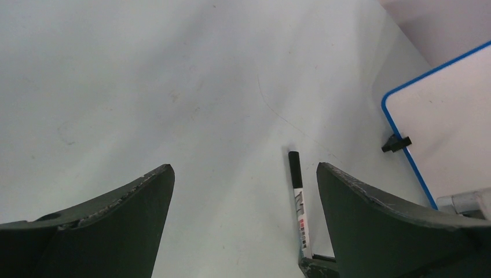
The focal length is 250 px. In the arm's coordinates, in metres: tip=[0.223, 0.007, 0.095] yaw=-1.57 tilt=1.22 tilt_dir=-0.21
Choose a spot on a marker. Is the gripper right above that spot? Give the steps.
Marker: pixel (293, 156)
Spot straight below the gripper: (195, 186)
Gap right in the picture ≈ 0.111 m
Gap up in the picture ≈ 0.039 m
Picture right, in the arm's axes = (cos(yaw), sin(yaw)) = (cos(-1.57), sin(-1.57)) = (0.001, -1.000)
Picture up, in the arm's axes = (-sin(yaw), cos(yaw)) = (1.000, 0.001)
Move = gap right × picture right + gap up × picture up = 0.111 × (0.001, -1.000) + 0.039 × (1.000, 0.001) = (0.039, -0.111) m
Goal = tip + move = (0.223, 0.007) + (0.039, -0.111) = (0.262, -0.104) m
Distance to move = √(0.039² + (-0.111)²) = 0.118 m
Lined up (within 0.02 m)? 0.118 ≥ 0.02, so no
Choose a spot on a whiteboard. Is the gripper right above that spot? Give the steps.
Whiteboard: pixel (435, 108)
Spot straight below the gripper: (195, 186)
Gap right in the picture ≈ 0.337 m
Gap up in the picture ≈ 0.123 m
Picture right, in the arm's axes = (cos(yaw), sin(yaw)) = (cos(-1.57), sin(-1.57)) = (0.001, -1.000)
Picture up, in the arm's axes = (-sin(yaw), cos(yaw)) = (1.000, 0.001)
Move = gap right × picture right + gap up × picture up = 0.337 × (0.001, -1.000) + 0.123 × (1.000, 0.001) = (0.123, -0.337) m
Goal = tip + move = (0.223, 0.007) + (0.123, -0.337) = (0.346, -0.330) m
Distance to move = √(0.123² + (-0.337)²) = 0.359 m
Lined up (within 0.02 m)? 0.359 ≥ 0.02, so no
